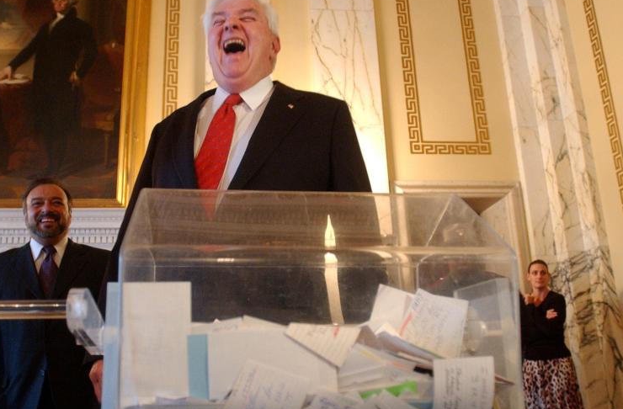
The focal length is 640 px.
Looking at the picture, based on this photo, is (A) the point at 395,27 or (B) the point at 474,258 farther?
(A) the point at 395,27

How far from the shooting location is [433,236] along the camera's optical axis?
0.96m

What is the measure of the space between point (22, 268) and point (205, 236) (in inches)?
77.1

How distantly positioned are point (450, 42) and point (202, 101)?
15.3 feet

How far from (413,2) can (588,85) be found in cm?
175

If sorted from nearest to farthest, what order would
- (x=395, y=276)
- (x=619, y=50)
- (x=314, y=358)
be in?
(x=314, y=358) → (x=395, y=276) → (x=619, y=50)

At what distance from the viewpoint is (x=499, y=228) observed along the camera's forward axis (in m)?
5.44

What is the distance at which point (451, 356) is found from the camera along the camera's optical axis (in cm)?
78

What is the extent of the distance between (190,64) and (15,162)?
164cm

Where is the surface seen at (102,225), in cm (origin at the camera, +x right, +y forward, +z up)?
(-162, 490, -16)

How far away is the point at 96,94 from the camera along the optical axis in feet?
17.5

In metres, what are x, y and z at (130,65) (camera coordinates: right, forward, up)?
(-1.54, 5.41, 1.18)

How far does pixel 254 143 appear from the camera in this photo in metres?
1.37

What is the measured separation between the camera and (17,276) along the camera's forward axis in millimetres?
2494

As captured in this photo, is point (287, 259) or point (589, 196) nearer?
point (287, 259)

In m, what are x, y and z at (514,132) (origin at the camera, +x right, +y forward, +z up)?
(1.75, 5.62, 0.62)

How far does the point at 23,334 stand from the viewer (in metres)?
2.30

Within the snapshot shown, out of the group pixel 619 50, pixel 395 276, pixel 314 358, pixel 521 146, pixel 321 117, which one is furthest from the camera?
pixel 521 146

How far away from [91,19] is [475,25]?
3.44 m

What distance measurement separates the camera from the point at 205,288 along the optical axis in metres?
0.77

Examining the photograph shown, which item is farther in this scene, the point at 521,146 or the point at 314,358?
the point at 521,146

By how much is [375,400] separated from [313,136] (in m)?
0.82

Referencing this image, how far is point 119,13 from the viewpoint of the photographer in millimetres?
5598
